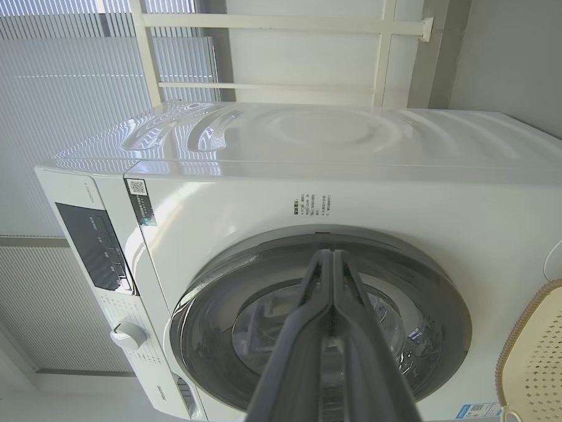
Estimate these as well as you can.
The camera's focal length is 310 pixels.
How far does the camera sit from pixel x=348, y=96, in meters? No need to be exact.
1.06 meters

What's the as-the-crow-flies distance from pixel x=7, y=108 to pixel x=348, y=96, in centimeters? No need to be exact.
129 centimeters

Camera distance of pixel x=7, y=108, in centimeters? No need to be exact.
123 centimeters

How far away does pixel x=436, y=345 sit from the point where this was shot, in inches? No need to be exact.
17 inches

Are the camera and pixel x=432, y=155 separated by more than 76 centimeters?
no

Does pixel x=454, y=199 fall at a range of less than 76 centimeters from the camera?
yes

